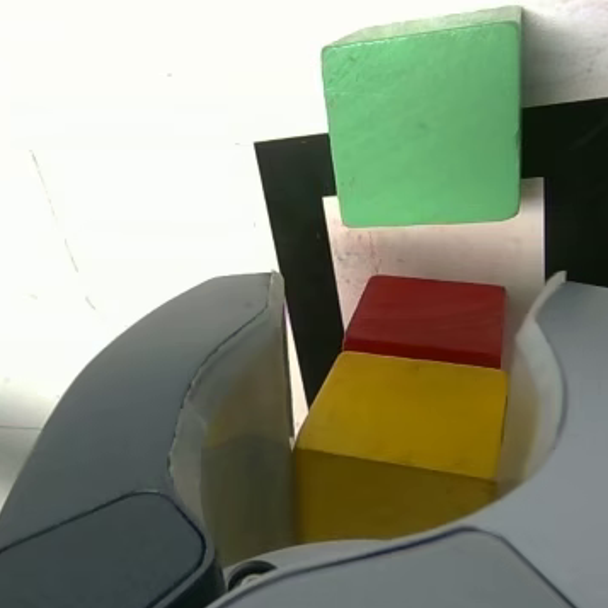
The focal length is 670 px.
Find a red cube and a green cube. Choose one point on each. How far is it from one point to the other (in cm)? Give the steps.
Red cube: pixel (424, 319), depth ≈ 17.9 cm
Green cube: pixel (424, 92), depth ≈ 13.7 cm
Offset in the image plane ≈ 4.6 cm
Depth offset = 17.9 - 13.7 = 4.2 cm
Straight-line distance = sqrt(offset in the image plane^2 + depth offset^2) = sqrt(4.6^2 + 4.2^2) = 6.2 cm
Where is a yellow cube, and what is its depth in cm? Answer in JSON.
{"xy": [421, 421], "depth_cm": 14.1}
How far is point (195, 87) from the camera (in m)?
0.193
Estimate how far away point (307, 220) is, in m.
0.203
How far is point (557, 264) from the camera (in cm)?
18.5
